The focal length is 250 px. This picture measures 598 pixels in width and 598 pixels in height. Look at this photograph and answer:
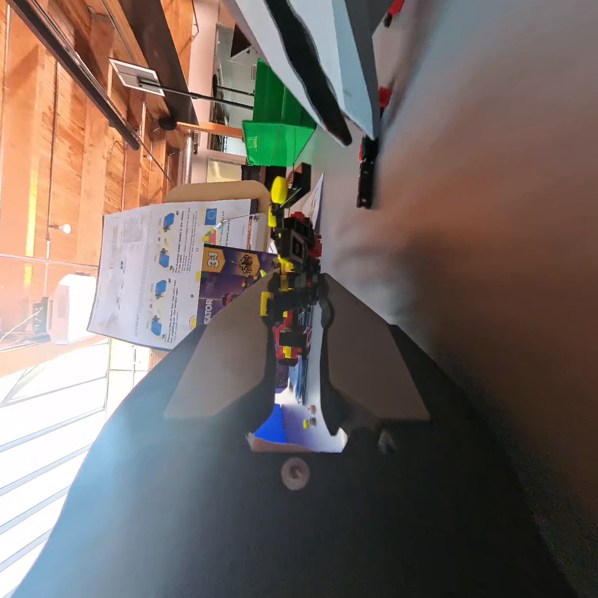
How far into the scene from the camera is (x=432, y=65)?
0.11 metres

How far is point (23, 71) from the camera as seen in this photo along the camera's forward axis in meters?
2.62

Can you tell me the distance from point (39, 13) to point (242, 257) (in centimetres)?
422.6

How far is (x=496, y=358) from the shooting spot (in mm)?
71

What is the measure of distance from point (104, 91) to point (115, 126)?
477 millimetres

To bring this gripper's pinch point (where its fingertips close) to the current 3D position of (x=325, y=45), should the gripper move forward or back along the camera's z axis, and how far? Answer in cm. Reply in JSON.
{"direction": "back", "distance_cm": 3.7}

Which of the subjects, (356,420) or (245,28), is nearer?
(356,420)

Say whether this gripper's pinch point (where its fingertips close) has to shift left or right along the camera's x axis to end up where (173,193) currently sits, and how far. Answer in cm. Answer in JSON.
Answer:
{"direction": "left", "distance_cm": 24.8}

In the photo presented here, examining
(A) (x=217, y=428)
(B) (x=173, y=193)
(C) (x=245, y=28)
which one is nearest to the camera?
(A) (x=217, y=428)

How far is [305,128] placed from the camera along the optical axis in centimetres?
35.4

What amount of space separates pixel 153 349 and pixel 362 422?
518 millimetres

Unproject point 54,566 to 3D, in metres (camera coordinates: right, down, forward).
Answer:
(-0.041, 0.044, 0.042)

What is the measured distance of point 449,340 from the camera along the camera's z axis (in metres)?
0.09

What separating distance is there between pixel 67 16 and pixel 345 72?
5715 mm

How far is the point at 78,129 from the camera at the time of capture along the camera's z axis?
12.063 feet

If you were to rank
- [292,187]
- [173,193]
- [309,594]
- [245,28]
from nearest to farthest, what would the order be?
[309,594], [292,187], [245,28], [173,193]

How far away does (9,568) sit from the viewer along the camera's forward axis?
13.559 feet

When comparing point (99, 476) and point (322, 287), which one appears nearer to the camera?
point (99, 476)

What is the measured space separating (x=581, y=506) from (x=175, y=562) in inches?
3.07

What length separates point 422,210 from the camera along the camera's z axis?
109 mm

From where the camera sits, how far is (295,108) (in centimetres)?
33.1

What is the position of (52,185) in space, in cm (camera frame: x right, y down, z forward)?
(-322.1, -148.3, 327.8)

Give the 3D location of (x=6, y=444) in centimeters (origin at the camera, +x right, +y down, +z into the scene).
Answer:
(-491.5, 244.8, 421.8)

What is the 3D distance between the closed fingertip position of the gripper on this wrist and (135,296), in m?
0.50

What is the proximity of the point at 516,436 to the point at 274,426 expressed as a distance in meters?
0.36

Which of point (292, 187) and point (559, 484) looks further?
point (292, 187)

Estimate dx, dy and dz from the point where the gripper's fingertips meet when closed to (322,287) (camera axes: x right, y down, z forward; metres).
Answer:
(0.012, 0.010, -0.032)
